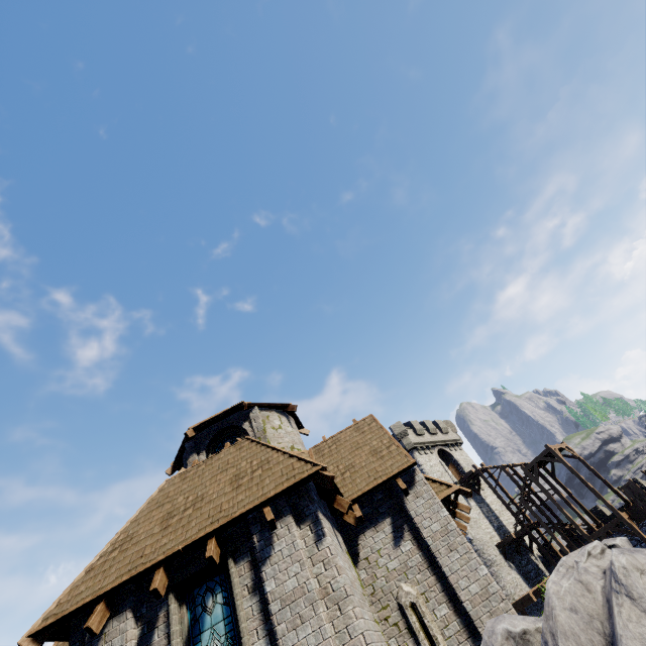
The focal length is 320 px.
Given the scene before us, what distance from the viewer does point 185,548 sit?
285 inches

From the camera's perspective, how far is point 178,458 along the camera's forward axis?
1450cm

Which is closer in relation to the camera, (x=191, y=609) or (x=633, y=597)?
(x=633, y=597)

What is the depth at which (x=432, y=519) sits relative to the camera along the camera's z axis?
9266 mm

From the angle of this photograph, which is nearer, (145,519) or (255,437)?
(145,519)

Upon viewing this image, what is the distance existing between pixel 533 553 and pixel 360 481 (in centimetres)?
3253

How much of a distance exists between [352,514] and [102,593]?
6171 mm

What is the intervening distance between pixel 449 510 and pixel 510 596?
2349cm

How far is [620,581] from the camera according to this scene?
4.11 meters

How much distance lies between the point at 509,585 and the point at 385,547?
85.1 feet

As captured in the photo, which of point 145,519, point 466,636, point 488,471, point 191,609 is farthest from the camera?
point 488,471

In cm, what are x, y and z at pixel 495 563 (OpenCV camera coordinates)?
(1454, 2033, 2728)

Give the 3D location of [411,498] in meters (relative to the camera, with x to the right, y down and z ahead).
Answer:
(2.67, 5.29, 9.76)

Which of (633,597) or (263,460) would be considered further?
(263,460)

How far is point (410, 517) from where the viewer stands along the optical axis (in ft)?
31.4

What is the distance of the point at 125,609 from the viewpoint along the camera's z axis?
6.95 meters

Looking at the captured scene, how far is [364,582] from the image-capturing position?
8.82 meters

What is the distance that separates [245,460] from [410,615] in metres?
5.74

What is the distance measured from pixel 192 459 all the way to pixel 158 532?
5.37 metres

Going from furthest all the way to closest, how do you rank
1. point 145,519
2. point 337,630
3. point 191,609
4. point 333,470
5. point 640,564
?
1. point 333,470
2. point 145,519
3. point 191,609
4. point 337,630
5. point 640,564

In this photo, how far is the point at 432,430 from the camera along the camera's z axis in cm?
3884

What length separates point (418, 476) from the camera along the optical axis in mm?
10109

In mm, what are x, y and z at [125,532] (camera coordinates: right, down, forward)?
(-5441, 5775, 8906)
